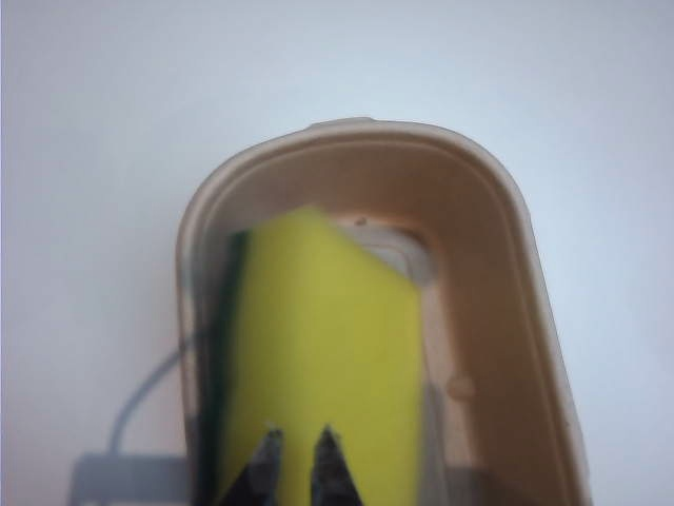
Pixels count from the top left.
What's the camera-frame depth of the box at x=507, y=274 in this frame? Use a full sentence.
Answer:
The distance between the lens and the box at x=507, y=274 is 16.2 cm.
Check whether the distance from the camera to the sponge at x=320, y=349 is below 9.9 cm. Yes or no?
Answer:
No
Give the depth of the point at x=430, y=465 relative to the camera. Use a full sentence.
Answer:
Measured from the camera, the point at x=430, y=465 is 18.0 cm away.
